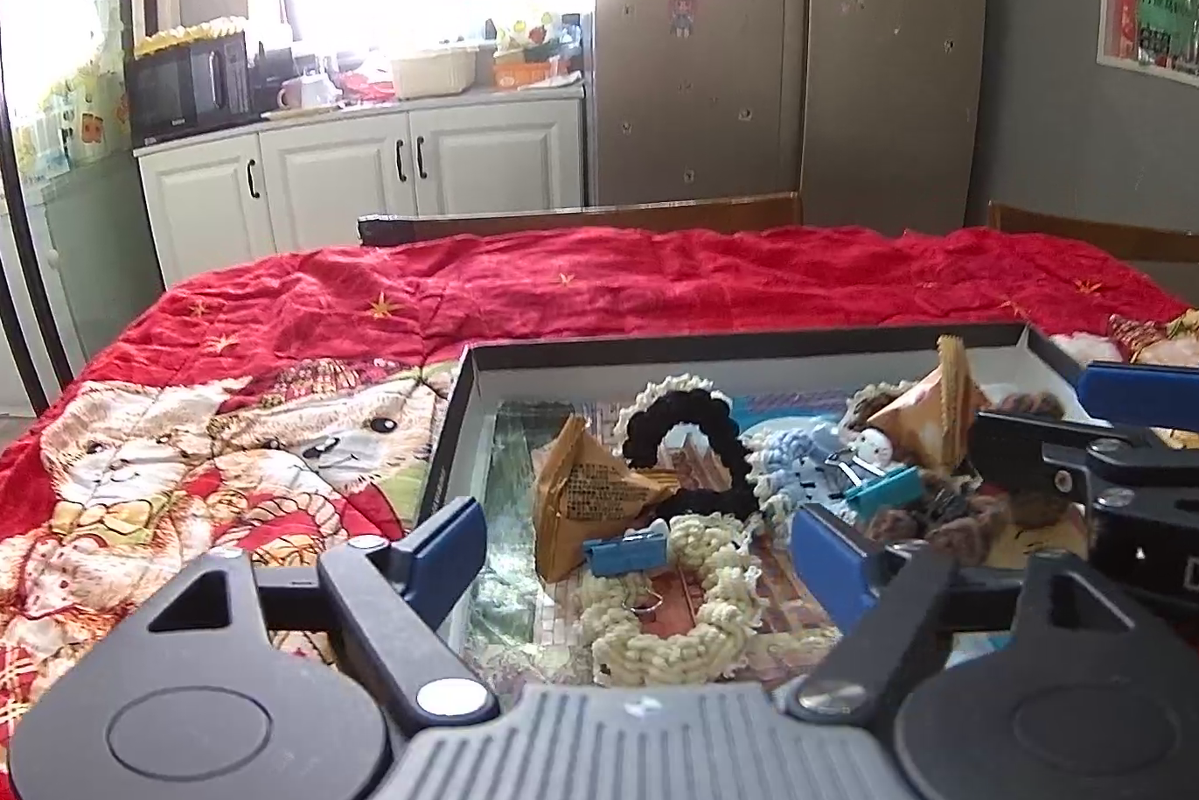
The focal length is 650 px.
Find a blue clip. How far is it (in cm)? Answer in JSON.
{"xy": [627, 551], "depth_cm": 20.5}
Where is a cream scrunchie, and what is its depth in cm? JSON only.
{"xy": [707, 620], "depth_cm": 19.3}
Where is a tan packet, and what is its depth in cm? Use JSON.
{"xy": [588, 488], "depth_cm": 22.3}
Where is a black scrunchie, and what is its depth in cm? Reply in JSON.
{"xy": [697, 445], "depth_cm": 27.2}
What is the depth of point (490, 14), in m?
1.776
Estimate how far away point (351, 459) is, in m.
0.290
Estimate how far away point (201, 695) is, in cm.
5.1
